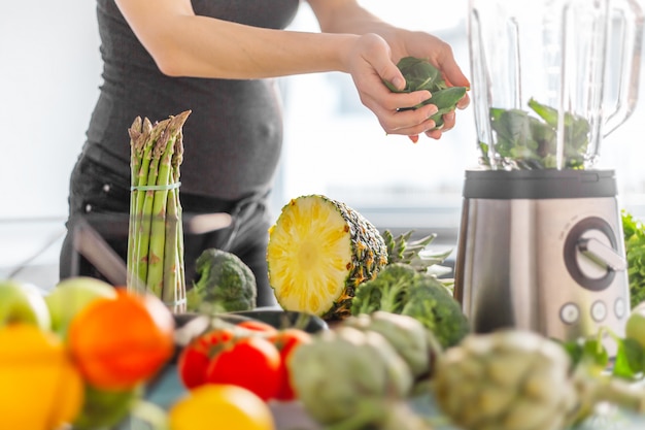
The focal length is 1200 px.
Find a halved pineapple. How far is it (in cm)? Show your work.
Position in the image: (321, 256)
Endpoints: (302, 310), (340, 202)
Apparent size = sqrt((340 - 302)^2 + (310 - 202)^2) = 114 px
Real size ≈ 13.7 cm
Distance from the camera = focal length * real size / apparent size = 1200 * 13.7 / 114 = 144.2 cm
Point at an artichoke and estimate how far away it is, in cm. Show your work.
Position in the image: (348, 376)
Endpoints: (290, 372), (411, 381)
Apparent size = sqrt((411 - 290)^2 + (381 - 372)^2) = 121 px
Real size ≈ 9.0 cm
Distance from the camera = focal length * real size / apparent size = 1200 * 9.0 / 121 = 89.3 cm
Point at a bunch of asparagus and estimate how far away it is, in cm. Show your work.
Position in the image: (157, 209)
Endpoints: (155, 123), (173, 310)
Apparent size = sqrt((173 - 155)^2 + (310 - 123)^2) = 188 px
Real size ≈ 21.2 cm
Distance from the camera = focal length * real size / apparent size = 1200 * 21.2 / 188 = 135.3 cm
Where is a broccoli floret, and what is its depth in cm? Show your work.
Position in the image: (413, 301)
Endpoints: (366, 282), (469, 325)
Apparent size = sqrt((469 - 366)^2 + (325 - 282)^2) = 112 px
Real size ≈ 10.7 cm
Distance from the camera = focal length * real size / apparent size = 1200 * 10.7 / 112 = 114.6 cm
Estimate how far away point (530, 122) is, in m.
1.274
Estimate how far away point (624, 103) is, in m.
1.324
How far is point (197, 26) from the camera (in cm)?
149.9
